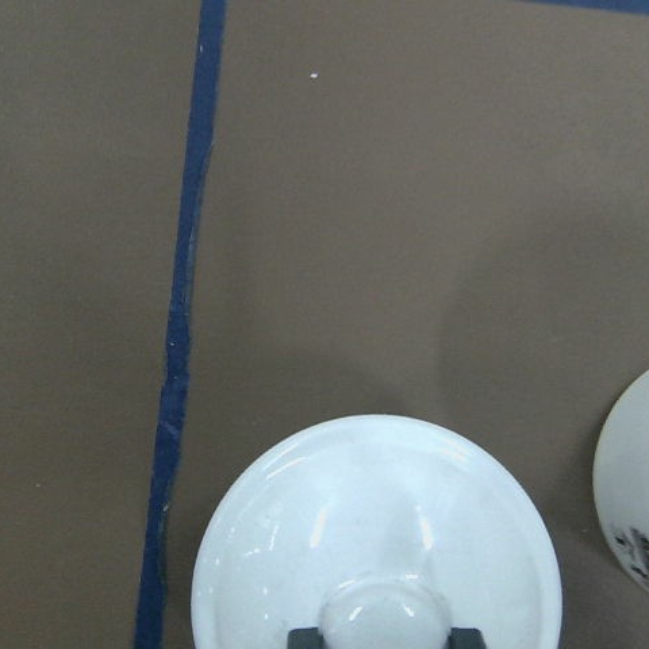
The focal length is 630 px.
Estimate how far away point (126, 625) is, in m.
0.225
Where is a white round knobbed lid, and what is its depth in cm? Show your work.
Pixel: (375, 530)
Edge pixels: (206, 532), (546, 532)
Size in the image = 546 − 206 = 340 px
True size ≈ 10.1 cm
Distance = focal length × true size / size in the image = 630 × 10.1 / 340 = 18.7 cm
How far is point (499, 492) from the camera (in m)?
0.186
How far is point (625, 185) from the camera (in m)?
0.245
